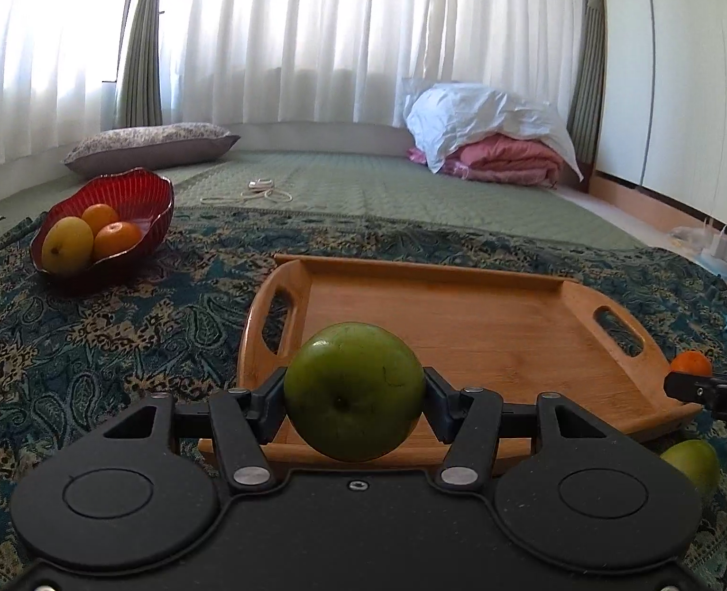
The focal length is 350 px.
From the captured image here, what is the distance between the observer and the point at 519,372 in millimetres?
264

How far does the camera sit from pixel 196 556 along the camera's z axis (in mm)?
38

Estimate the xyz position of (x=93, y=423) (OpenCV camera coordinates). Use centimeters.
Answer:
(-17.9, 8.7, 17.3)

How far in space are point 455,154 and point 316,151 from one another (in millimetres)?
674

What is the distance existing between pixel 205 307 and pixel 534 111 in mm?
1477

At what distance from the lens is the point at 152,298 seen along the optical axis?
31.4cm

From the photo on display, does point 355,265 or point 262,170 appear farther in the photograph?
point 262,170

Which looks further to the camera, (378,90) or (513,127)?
(378,90)

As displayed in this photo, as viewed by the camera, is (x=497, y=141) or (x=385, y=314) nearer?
(x=385, y=314)

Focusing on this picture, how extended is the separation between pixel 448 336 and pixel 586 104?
5.931 ft

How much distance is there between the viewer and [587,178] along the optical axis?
4.899 feet

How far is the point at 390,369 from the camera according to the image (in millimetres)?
118

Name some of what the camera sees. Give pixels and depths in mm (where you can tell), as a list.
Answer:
- green apple (355, 392): 115 mm
- red bowl (137, 198): 437 mm
- patterned cushion (151, 143): 999 mm
- wooden tray (597, 316): 340 mm
- green quilted mat (383, 193)

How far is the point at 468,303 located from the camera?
14.17 inches

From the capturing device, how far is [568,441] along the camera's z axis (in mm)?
67

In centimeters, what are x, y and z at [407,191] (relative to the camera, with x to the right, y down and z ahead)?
(11.9, -27.8, 91.7)

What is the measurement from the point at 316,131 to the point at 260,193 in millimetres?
958

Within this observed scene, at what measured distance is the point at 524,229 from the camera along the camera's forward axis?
70.7cm
